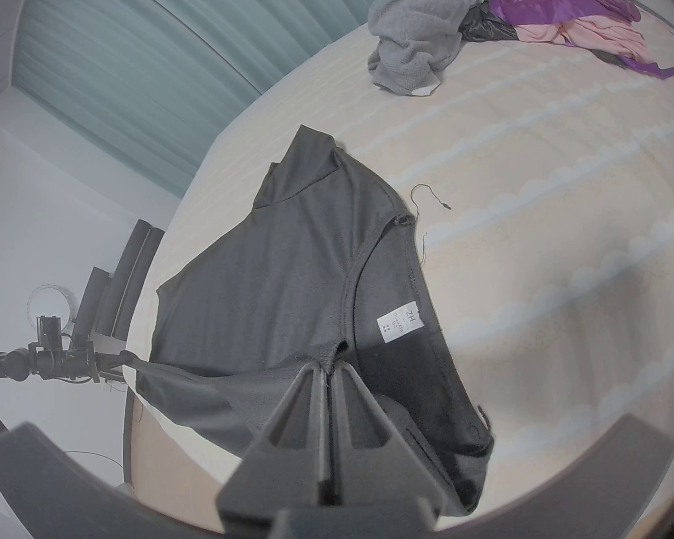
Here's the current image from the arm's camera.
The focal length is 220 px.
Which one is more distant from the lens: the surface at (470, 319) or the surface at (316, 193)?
the surface at (316, 193)
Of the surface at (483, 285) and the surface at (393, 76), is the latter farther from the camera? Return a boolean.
true
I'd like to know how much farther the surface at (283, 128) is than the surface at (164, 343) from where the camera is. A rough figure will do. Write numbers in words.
seven centimetres
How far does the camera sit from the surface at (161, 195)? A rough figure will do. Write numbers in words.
one hundred ninety-two centimetres
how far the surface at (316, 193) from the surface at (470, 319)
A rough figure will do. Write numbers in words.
twenty-two centimetres
